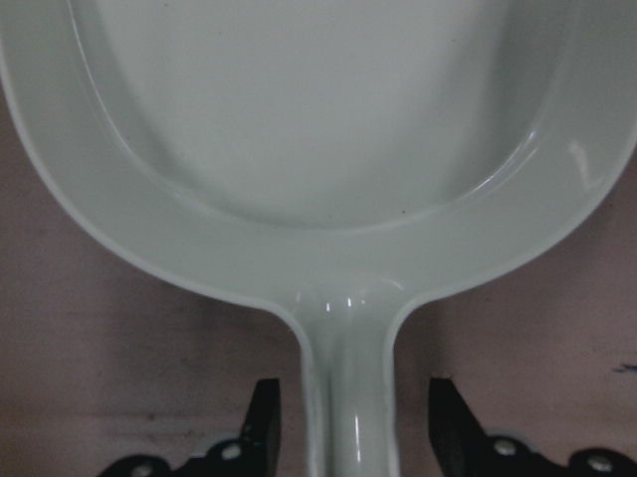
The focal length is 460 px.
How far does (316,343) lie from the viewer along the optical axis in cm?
15.9

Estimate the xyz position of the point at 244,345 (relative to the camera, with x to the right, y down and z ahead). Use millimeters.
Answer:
(-36, 50, 216)

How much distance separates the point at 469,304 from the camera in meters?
0.215

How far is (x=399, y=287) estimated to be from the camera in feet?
0.547

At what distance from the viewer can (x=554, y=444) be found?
22.8 centimetres

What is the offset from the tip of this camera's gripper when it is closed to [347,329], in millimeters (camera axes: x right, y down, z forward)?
(-2, -26, 1)

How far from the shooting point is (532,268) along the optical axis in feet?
0.701

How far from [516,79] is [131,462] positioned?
19.7 centimetres

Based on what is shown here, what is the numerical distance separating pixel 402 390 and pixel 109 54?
196mm

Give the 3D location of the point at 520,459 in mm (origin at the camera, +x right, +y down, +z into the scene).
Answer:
(46, 51, 106)

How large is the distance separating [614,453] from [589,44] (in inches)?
5.97

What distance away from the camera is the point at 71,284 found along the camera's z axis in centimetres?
20.9

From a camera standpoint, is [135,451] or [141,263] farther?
[135,451]

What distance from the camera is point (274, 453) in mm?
131

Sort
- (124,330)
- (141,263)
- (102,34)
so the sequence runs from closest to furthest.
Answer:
(141,263)
(102,34)
(124,330)

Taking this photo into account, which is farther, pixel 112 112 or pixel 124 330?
pixel 124 330

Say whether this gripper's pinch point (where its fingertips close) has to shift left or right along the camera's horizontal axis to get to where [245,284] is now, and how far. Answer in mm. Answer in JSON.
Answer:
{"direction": "left", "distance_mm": 38}

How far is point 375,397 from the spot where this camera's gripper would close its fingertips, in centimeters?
0.8

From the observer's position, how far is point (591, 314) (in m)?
0.218

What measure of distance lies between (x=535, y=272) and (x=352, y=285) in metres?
0.099

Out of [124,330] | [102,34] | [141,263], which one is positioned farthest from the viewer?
[124,330]

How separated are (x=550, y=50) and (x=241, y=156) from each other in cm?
13.8

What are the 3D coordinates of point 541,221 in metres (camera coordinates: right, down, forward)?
(0.079, -0.006, 0.166)

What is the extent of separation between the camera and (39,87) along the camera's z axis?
0.159 m

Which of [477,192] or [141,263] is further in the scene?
[477,192]

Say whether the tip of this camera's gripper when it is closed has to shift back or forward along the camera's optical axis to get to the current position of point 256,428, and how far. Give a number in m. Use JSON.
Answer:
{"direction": "back", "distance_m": 0.037}

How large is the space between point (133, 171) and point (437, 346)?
0.511 feet
